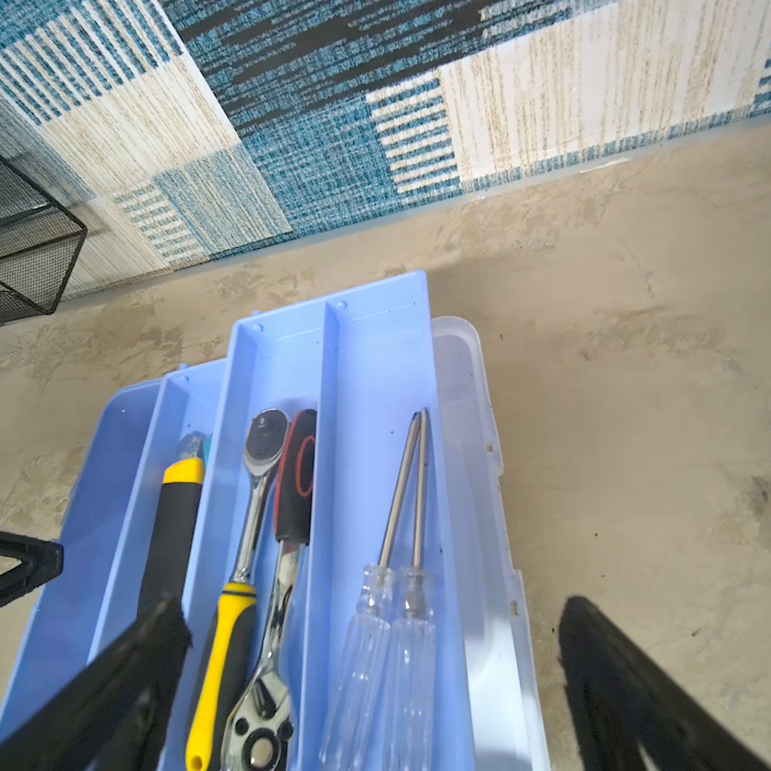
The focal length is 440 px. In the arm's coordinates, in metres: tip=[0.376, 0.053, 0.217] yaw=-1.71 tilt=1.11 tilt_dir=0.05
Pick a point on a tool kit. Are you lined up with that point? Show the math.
Tool kit: pixel (350, 590)
Spot straight below the gripper: (450, 658)
Gap right in the picture ≈ -0.042 m
Gap up in the picture ≈ 0.026 m
Picture right, in the arm's axes = (cos(yaw), sin(yaw)) = (cos(-1.71), sin(-1.71)) = (-0.139, -0.990)
Picture up, in the arm's axes = (-sin(yaw), cos(yaw)) = (0.990, -0.139)
Move = gap right × picture right + gap up × picture up = -0.042 × (-0.139, -0.990) + 0.026 × (0.990, -0.139) = (0.032, 0.038) m
Goal = tip + move = (0.376, 0.053) + (0.032, 0.038) = (0.408, 0.091) m
Length of the move = √(0.032² + 0.038²) = 0.050 m
Lined up (within 0.02 m)? 0.050 ≥ 0.02, so no
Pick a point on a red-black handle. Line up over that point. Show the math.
Red-black handle: pixel (295, 480)
Spot straight below the gripper: (450, 658)
Gap right in the picture ≈ -0.064 m
Gap up in the picture ≈ 0.071 m
Picture right, in the arm's axes = (cos(yaw), sin(yaw)) = (cos(-1.71), sin(-1.71)) = (-0.139, -0.990)
Picture up, in the arm's axes = (-sin(yaw), cos(yaw)) = (0.990, -0.139)
Move = gap right × picture right + gap up × picture up = -0.064 × (-0.139, -0.990) + 0.071 × (0.990, -0.139) = (0.079, 0.053) m
Goal = tip + move = (0.376, 0.053) + (0.079, 0.053) = (0.455, 0.106) m
Length of the move = √(0.079² + 0.053²) = 0.095 m
Already lined up (within 0.02 m)? 0.095 ≥ 0.02, so no
